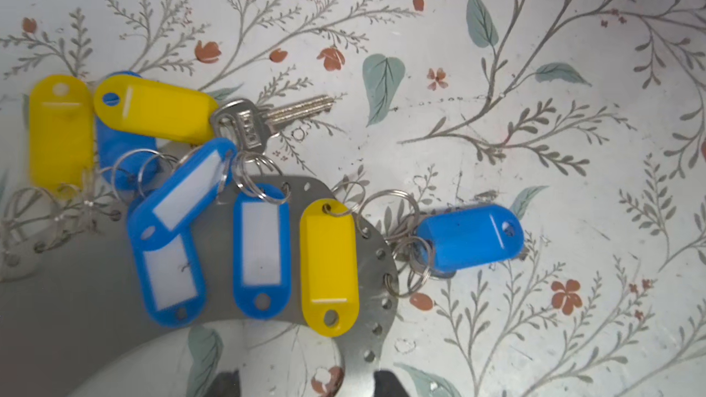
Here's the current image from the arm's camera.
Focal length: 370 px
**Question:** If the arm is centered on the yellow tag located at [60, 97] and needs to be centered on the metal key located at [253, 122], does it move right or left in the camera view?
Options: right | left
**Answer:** right

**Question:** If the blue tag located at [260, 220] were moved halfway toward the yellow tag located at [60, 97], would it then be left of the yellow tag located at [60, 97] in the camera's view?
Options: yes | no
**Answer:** no

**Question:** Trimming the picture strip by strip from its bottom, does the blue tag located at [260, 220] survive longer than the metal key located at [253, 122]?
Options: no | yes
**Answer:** no

